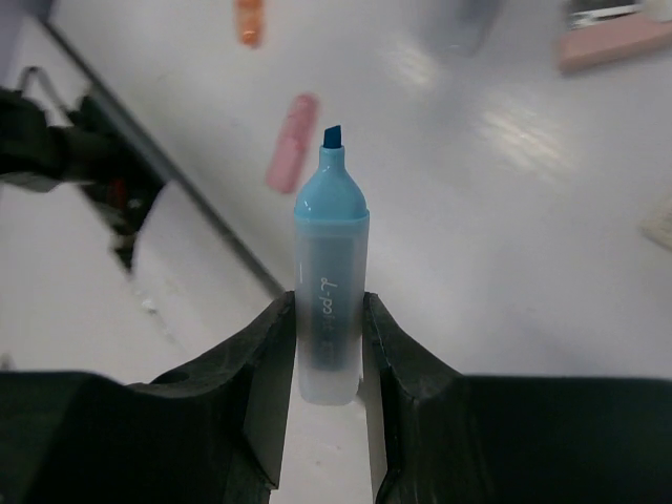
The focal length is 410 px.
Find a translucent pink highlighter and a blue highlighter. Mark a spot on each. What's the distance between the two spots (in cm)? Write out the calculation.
Translucent pink highlighter: at (284, 173), depth ≈ 35.8 cm
Blue highlighter: at (330, 210), depth ≈ 12.3 cm
Gap in the image plane ≈ 7.3 cm
Depth gap = 35.8 - 12.3 = 23.5 cm
Total distance = √(gap in the image plane² + depth gap²) = √(7.3² + 23.5²) = 24.6 cm
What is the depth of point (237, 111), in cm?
40.1
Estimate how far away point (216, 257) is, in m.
0.419
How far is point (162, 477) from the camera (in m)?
0.047
